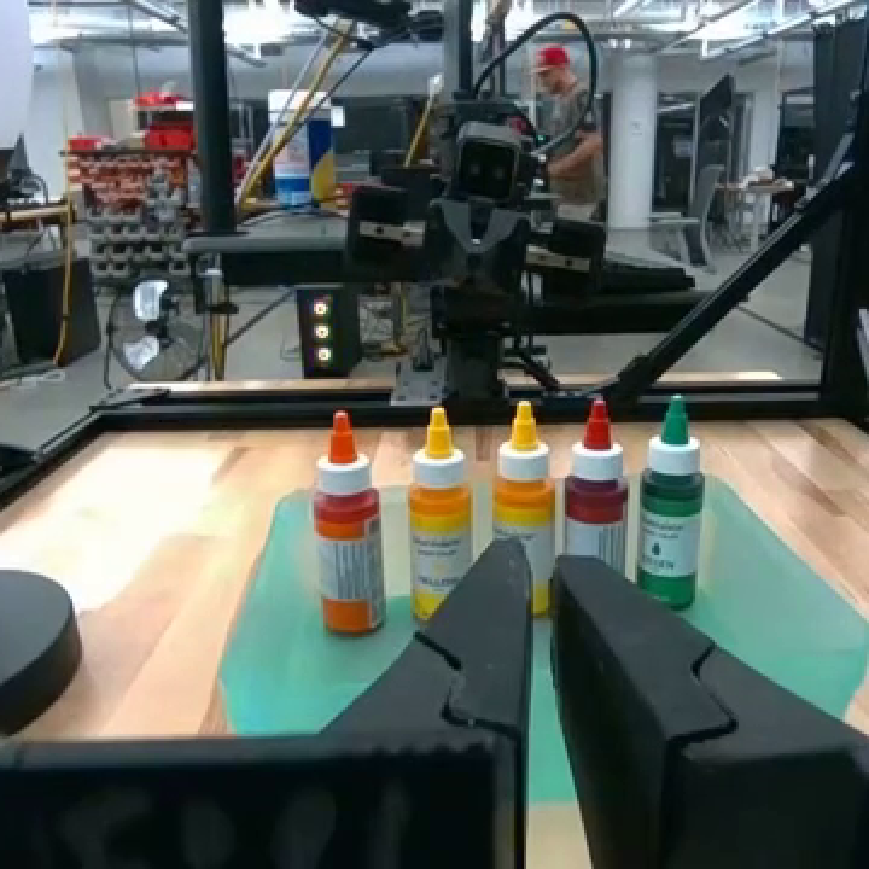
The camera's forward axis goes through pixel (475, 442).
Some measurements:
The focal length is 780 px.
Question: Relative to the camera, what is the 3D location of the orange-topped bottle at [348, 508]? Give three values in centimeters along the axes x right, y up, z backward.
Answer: -6.8, -3.5, -42.2

